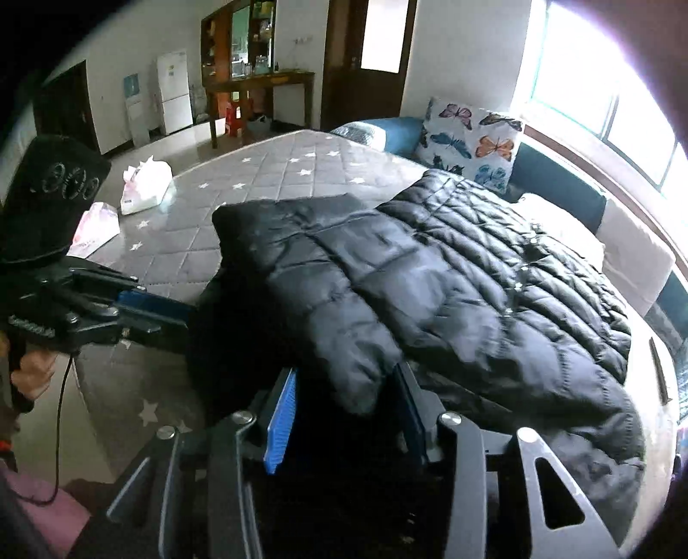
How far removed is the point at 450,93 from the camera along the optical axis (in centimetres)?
129.9

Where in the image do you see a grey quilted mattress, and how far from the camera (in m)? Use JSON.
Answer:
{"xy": [275, 181], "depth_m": 0.430}

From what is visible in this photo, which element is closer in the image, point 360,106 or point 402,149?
point 402,149

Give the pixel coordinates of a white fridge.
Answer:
(174, 93)

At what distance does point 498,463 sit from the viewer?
0.064 meters

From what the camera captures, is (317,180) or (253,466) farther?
(317,180)

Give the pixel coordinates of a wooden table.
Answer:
(252, 81)

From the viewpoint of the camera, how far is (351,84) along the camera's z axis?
173.4cm

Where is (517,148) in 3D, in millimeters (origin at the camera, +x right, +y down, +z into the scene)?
(982, -837, 1086)

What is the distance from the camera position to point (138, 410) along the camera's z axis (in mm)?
166

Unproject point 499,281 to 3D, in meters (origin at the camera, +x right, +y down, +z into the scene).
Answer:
(0.173, -0.017, 0.260)

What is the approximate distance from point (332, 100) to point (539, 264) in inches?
95.14

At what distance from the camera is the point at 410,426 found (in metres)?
0.083

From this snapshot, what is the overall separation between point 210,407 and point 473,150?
1.639 metres

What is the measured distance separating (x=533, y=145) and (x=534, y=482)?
6.108ft

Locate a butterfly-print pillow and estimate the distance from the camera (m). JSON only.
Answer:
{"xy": [471, 144], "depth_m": 1.214}

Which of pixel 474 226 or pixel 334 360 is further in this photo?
pixel 474 226

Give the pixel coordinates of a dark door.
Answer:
(366, 56)

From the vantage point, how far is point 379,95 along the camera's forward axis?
5.466ft

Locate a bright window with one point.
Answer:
[602,99]

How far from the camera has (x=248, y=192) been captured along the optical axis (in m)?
0.397

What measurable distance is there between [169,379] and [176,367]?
14 mm

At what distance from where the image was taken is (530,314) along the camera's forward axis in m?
0.231
